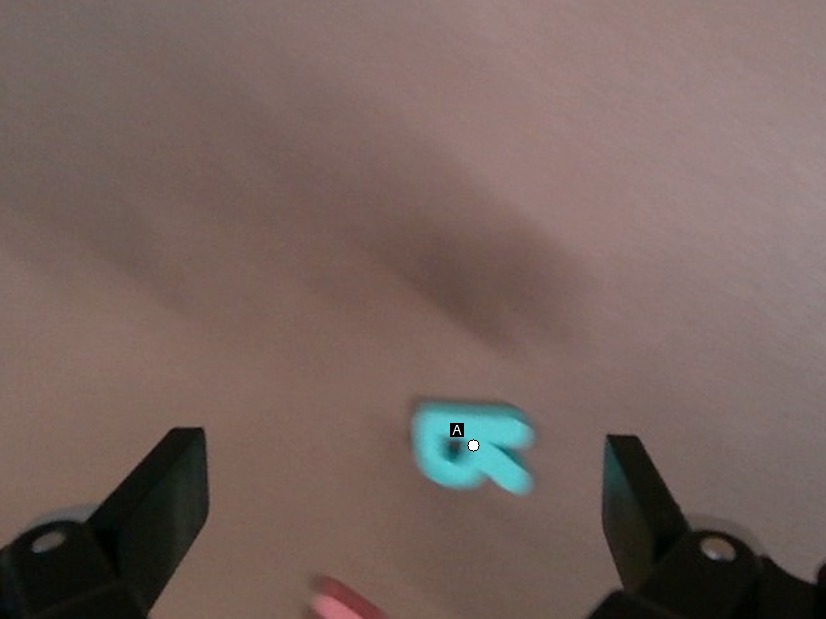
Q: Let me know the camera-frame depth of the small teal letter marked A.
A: 21.2 centimeters
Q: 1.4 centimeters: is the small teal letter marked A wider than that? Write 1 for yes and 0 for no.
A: 1
